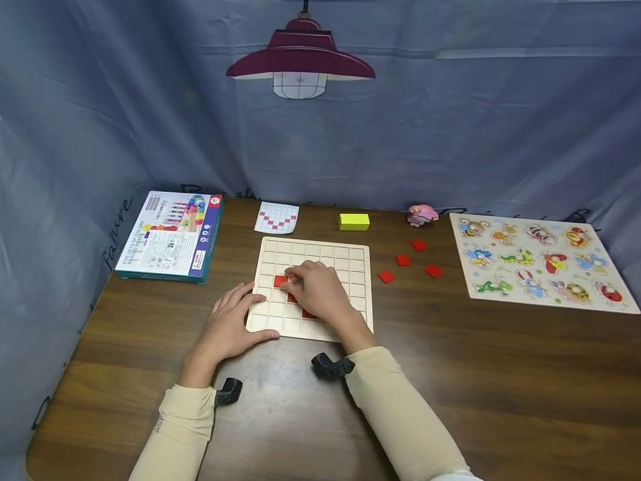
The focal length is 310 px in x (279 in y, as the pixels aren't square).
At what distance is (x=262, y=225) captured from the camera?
2.244 feet

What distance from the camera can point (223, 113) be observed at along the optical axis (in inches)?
19.77

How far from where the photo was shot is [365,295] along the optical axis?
2.017ft

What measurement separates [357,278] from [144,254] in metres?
0.421

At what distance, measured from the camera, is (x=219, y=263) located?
622mm

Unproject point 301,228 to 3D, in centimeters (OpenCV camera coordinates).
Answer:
(-4.2, -2.9, 69.2)

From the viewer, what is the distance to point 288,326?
22.22 inches

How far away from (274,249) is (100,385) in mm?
397

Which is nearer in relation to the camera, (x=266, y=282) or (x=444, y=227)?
(x=266, y=282)

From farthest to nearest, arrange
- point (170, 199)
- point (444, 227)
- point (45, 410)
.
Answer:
point (444, 227)
point (170, 199)
point (45, 410)

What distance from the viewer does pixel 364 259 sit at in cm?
66.3

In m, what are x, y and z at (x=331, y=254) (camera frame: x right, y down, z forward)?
(0.022, 0.032, 0.658)

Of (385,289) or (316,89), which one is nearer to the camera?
(316,89)

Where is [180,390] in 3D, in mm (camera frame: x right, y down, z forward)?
(-201, 241, 427)

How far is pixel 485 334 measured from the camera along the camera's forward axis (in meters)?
0.607

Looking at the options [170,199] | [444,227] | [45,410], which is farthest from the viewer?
[444,227]

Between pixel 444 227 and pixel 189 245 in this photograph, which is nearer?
pixel 189 245

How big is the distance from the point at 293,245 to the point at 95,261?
38.5 cm

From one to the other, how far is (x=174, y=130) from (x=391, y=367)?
556 mm

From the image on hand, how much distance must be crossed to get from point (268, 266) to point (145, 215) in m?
0.292

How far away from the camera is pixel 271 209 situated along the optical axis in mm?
717

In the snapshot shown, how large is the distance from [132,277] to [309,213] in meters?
0.402

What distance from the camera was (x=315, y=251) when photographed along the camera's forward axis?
656 mm
